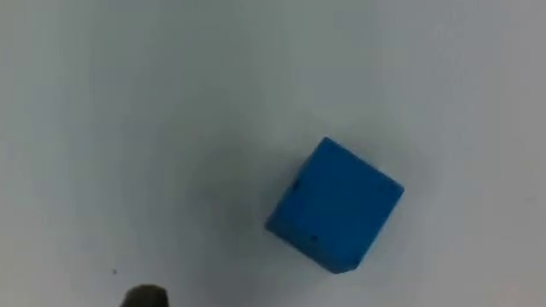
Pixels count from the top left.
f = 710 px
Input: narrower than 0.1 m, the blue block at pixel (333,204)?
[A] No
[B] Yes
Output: B
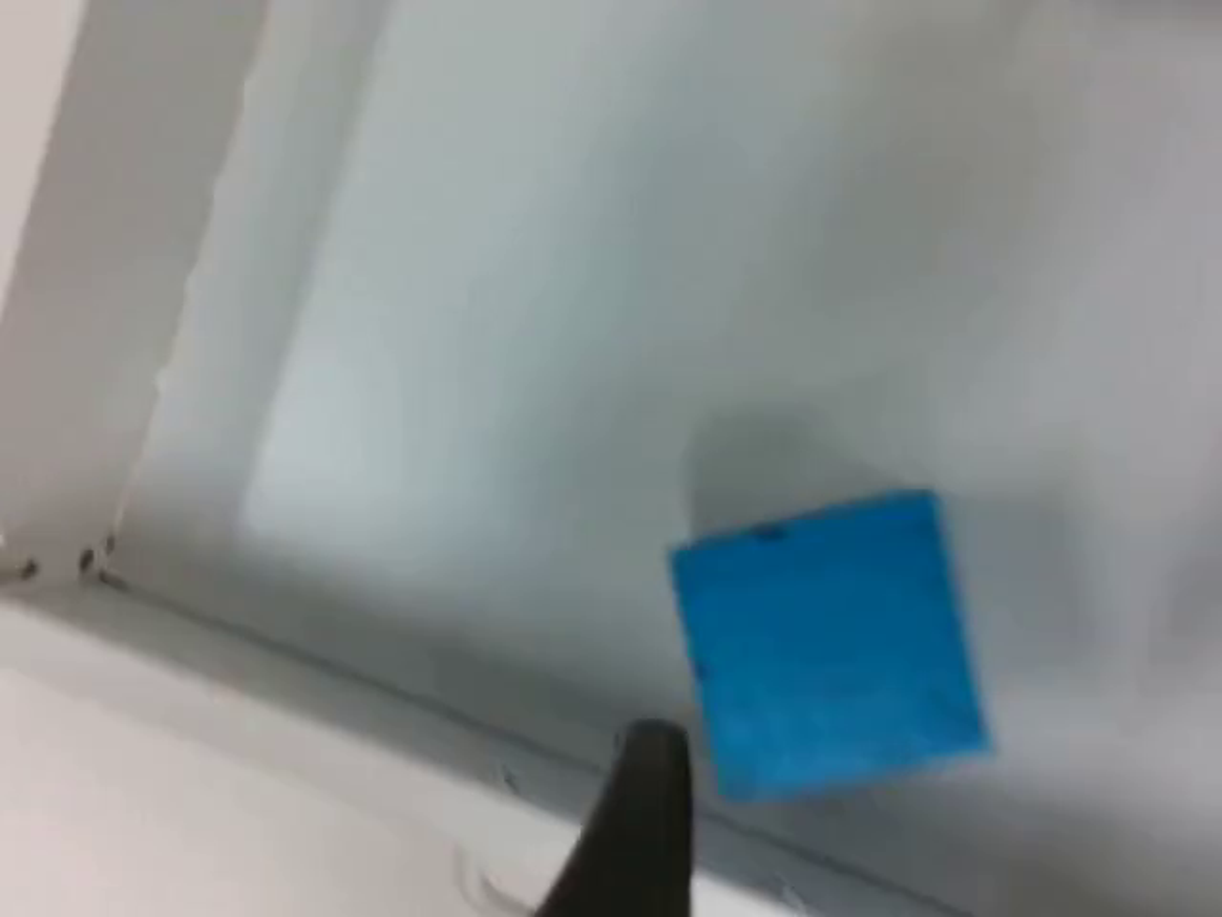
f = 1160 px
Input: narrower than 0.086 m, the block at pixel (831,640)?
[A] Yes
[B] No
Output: A
